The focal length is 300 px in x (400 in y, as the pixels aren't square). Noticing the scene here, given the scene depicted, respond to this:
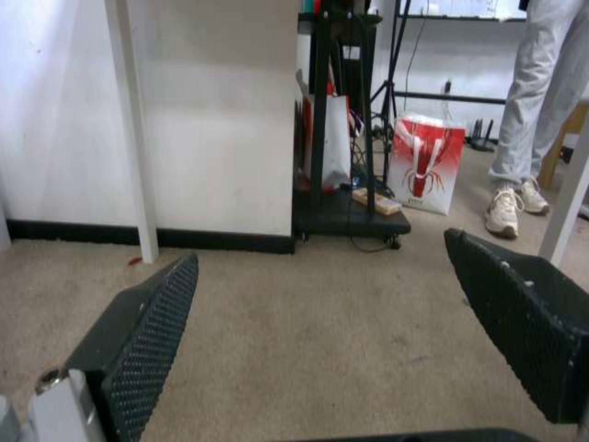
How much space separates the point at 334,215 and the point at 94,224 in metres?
0.792

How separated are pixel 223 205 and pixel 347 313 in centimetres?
45.3

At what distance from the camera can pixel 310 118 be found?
1104mm

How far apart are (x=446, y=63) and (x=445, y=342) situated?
2649 millimetres

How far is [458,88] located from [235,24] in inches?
106.01

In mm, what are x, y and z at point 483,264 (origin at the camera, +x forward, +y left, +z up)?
(93, -59, -8)

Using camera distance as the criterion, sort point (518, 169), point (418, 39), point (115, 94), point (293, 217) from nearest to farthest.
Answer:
1. point (115, 94)
2. point (293, 217)
3. point (518, 169)
4. point (418, 39)

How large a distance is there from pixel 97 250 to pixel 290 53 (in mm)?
742

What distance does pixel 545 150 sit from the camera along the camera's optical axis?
1.445 meters

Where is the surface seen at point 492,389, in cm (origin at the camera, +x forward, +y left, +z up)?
(60.1, -40.3, -24.4)

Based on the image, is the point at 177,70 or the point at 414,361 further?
the point at 177,70

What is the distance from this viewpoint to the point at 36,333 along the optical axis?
652 millimetres

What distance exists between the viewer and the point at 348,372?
0.616m

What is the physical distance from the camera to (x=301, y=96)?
1138 millimetres

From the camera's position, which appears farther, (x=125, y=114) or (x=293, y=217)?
(x=293, y=217)

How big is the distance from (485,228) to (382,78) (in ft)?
5.671

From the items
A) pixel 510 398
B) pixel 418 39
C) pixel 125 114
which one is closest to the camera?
pixel 510 398

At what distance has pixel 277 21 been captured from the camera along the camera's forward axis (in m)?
0.787

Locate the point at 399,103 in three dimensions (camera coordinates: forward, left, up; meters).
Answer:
(2.767, -0.976, 0.874)

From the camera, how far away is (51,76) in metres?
0.821

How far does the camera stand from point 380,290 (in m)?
0.855

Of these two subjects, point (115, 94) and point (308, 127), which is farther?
point (308, 127)

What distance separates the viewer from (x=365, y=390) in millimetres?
585
